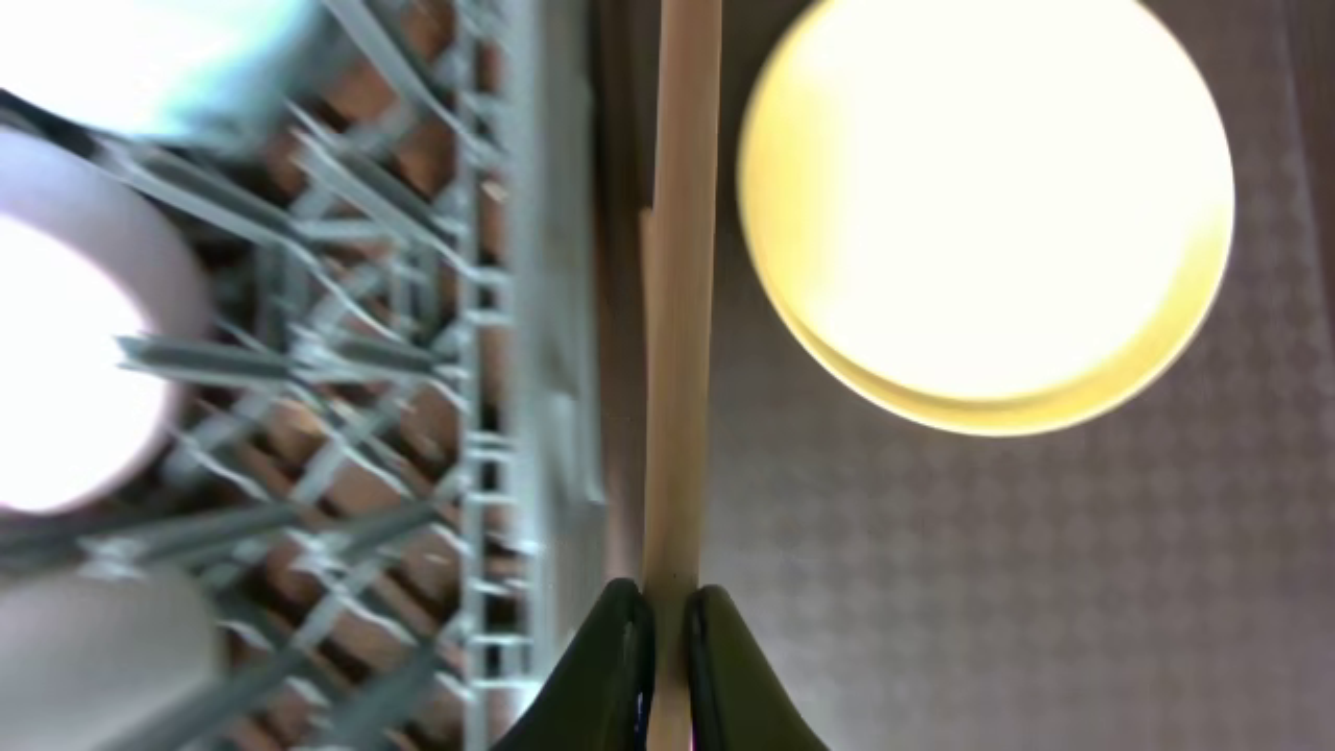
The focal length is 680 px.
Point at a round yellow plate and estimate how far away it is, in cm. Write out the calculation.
Pixel: (985, 170)
Edge pixels: (743, 217), (1231, 217)
Apparent size = 1231 − 743 = 488 px
Real size ≈ 19.0 cm
Depth = focal length × real size ÷ apparent size = 680 × 19.0 ÷ 488 = 26.5 cm
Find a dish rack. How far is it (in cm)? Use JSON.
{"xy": [382, 451], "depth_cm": 25.5}
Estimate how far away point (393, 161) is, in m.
0.261
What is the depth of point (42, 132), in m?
0.217
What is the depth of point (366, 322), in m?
0.253
